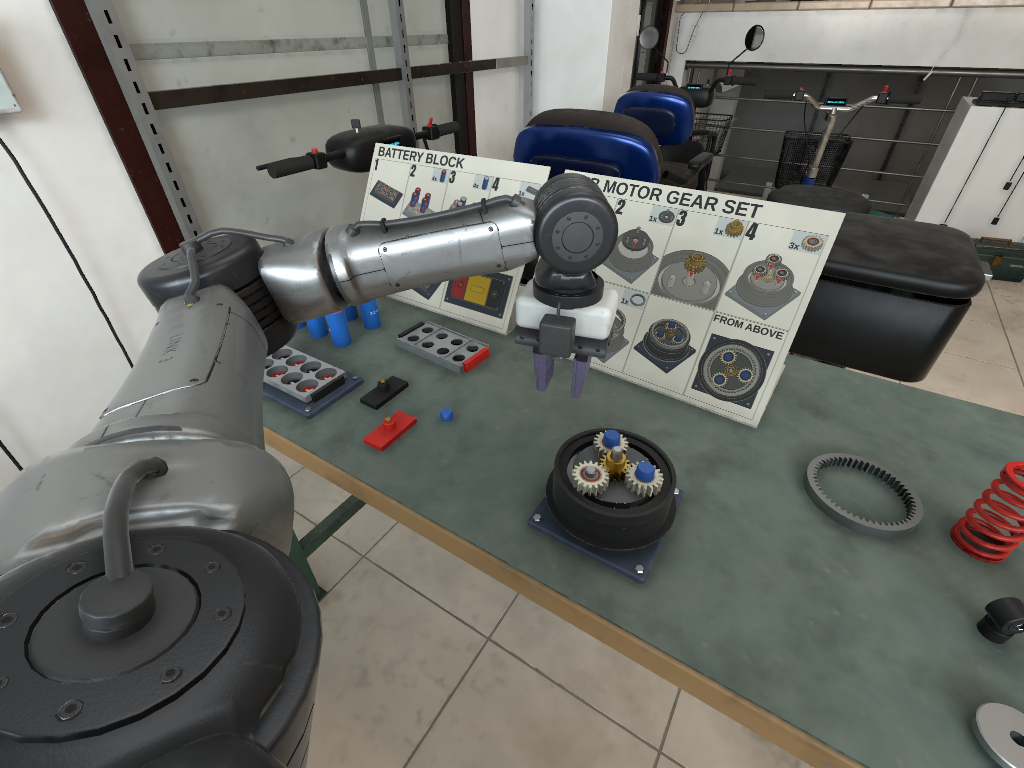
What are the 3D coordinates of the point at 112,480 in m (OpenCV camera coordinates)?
(-0.152, 0.037, 0.184)

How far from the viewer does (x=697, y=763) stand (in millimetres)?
1027

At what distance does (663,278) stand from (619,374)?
163 millimetres

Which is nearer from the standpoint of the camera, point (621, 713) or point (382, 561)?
point (621, 713)

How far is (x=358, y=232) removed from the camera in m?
0.43

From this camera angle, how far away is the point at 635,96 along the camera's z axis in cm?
218.3

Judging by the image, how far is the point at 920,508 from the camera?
21.89 inches

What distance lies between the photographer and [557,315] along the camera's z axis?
45.5 centimetres

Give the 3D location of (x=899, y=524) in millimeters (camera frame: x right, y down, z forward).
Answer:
(433, 157, 539)

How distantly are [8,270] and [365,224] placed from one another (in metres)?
1.56

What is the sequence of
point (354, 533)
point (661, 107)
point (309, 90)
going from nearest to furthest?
point (354, 533) → point (309, 90) → point (661, 107)

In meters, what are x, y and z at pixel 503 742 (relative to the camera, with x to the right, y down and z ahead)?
(-0.019, 0.788, 1.060)

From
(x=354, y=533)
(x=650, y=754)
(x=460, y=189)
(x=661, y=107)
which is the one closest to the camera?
(x=460, y=189)

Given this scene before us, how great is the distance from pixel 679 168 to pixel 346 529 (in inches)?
90.65

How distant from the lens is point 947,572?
0.51m

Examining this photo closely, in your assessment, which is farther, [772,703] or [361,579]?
[361,579]

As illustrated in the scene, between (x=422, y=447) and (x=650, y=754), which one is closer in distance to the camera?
(x=422, y=447)

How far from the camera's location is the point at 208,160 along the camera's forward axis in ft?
5.53

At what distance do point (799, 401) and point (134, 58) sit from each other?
77.52 inches

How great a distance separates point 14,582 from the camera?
5.33 inches

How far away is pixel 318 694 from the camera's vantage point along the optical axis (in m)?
1.14

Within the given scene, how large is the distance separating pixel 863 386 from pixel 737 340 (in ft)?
0.83

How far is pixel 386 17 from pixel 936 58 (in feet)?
12.06
